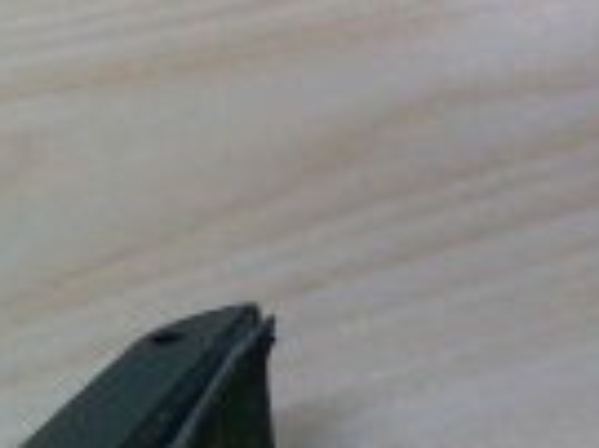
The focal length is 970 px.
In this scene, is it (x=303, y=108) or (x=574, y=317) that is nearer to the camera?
(x=574, y=317)

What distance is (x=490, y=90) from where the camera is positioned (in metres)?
0.132

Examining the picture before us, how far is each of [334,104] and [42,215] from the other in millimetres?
40

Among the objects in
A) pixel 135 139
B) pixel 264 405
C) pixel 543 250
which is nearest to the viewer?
pixel 264 405

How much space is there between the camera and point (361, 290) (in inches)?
4.69

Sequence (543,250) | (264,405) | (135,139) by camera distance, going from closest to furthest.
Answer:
(264,405)
(543,250)
(135,139)

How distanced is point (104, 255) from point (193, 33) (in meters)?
0.038

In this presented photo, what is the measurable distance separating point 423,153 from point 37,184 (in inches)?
1.98

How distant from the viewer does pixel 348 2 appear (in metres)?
0.146

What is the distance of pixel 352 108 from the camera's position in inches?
5.31

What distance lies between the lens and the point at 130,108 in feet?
0.466

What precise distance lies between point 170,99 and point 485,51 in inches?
1.73

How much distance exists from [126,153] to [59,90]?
0.051 ft

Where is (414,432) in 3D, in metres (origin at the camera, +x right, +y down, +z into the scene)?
(0.013, 0.023, 0.108)

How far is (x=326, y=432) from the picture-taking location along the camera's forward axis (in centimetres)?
11.0

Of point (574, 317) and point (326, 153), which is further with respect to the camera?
point (326, 153)

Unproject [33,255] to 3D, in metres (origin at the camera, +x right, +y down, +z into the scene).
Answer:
(-0.032, 0.004, 0.132)

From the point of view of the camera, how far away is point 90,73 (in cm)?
14.7

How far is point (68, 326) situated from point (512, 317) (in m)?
0.053

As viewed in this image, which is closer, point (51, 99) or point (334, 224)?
point (334, 224)

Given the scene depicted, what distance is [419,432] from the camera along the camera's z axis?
0.107 meters

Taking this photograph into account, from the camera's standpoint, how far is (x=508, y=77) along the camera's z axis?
133 mm

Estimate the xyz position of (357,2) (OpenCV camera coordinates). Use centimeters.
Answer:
(0.9, -3.2, 14.6)
